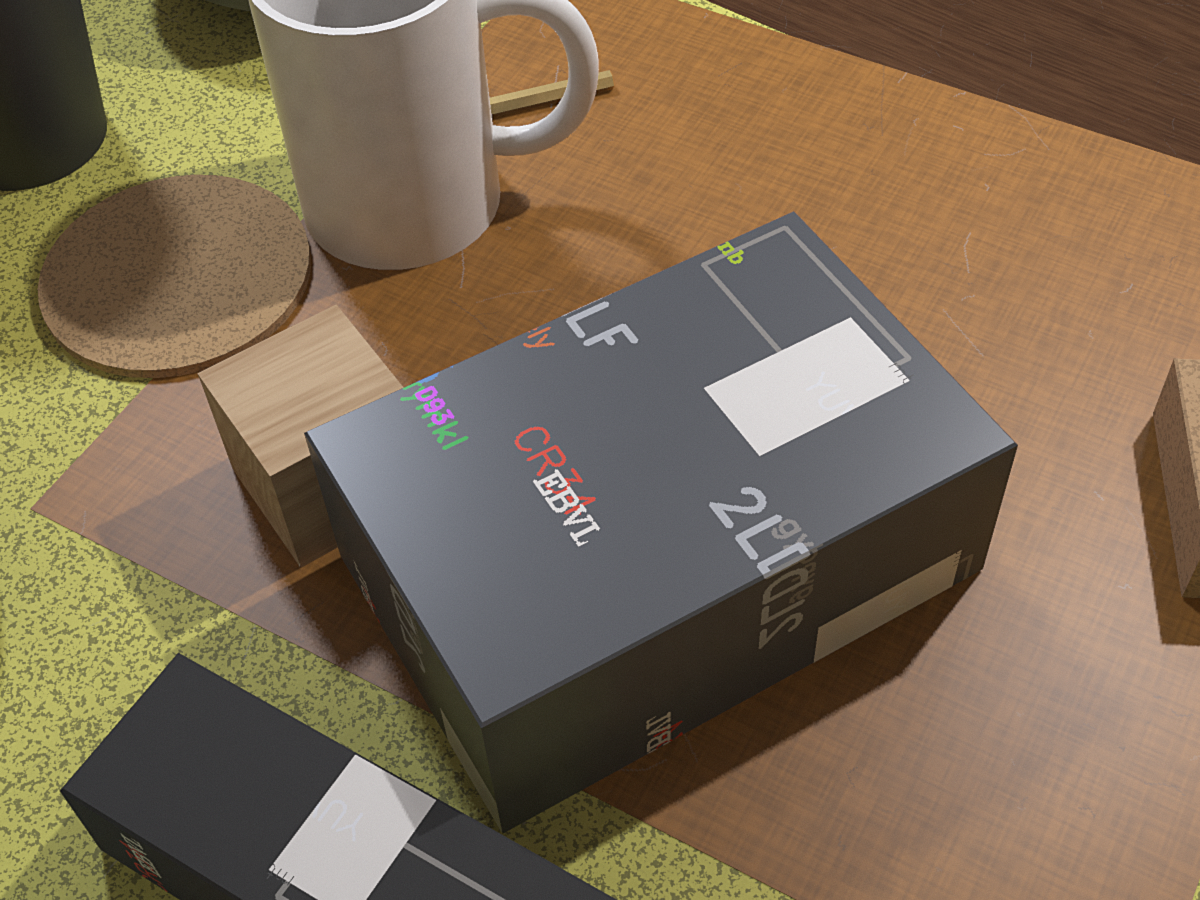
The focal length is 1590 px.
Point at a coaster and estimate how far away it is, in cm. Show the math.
Location: (174, 276)
Opposite edges: (53, 335), (295, 214)
Size in pixels = √((295 - 53)² + (335 - 214)²) = 271 px
Actual size ≈ 9.1 cm
Distance = focal length × actual size / size in pixels = 1590 × 9.1 / 271 = 53.4 cm
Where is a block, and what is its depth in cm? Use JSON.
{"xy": [287, 406], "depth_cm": 44.5}
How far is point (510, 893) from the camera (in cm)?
36.5
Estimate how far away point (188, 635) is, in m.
0.45
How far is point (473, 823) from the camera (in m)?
0.38
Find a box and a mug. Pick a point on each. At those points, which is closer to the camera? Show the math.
Box: pixel (657, 508), depth ≈ 40.1 cm
Mug: pixel (404, 118), depth ≈ 48.9 cm
Depths: 40.1 < 48.9
Closer to the camera: box
